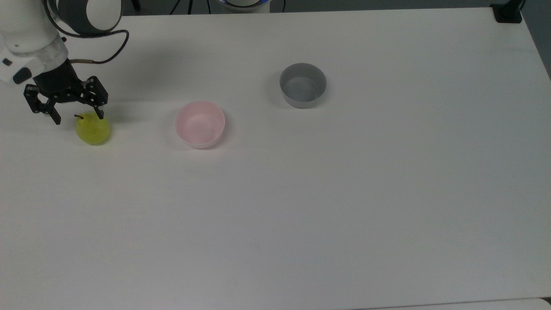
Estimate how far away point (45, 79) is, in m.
0.71
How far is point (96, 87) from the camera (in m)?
0.78
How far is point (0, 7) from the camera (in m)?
0.59
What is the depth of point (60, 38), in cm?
69.9
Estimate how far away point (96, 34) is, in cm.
65.3
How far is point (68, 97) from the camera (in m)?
0.78
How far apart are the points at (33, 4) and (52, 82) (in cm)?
15.2
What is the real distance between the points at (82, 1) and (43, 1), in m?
0.10
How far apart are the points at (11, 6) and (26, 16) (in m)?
0.02
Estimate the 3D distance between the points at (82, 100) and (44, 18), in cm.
18.6
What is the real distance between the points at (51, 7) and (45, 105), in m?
0.25
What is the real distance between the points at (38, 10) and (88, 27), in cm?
8.7
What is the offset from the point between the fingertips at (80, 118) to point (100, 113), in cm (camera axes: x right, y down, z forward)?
5.0, -0.9, -1.5
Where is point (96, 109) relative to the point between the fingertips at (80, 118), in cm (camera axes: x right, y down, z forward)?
4.8, -1.7, -2.9
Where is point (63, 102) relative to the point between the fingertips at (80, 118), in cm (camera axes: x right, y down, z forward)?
-0.6, -2.7, -5.8
